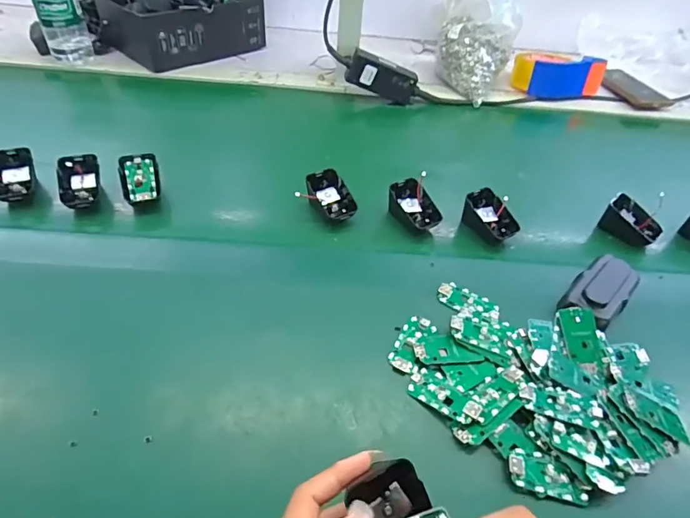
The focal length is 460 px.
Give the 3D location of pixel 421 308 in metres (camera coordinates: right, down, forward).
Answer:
(0.078, 0.051, 0.468)

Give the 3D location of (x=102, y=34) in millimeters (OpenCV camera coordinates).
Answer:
(-450, -417, 855)

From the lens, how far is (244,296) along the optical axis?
0.470 m

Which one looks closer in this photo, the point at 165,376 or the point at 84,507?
the point at 84,507

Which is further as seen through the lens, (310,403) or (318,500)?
(310,403)

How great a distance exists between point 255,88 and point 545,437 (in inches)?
26.99

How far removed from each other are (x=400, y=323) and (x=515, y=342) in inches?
4.37

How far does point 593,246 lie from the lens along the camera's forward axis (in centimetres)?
58.0

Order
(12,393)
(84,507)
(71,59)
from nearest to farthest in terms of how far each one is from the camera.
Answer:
(84,507)
(12,393)
(71,59)

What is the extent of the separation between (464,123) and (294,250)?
1.599 ft

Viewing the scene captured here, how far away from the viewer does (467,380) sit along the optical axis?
41.3cm

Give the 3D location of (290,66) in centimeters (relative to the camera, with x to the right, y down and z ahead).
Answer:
(-10.2, -36.4, 86.9)

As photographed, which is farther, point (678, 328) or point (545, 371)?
point (678, 328)

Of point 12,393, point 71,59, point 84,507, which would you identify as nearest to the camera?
point 84,507

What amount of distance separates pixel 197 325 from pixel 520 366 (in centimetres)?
30.7

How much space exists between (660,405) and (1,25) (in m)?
1.244

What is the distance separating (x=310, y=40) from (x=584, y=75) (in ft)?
1.714

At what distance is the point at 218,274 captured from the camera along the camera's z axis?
486mm

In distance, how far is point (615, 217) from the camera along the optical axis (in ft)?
1.895

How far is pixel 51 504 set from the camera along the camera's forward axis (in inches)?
12.91

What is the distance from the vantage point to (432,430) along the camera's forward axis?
15.36 inches

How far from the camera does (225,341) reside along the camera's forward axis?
432 millimetres

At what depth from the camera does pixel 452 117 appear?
829 millimetres
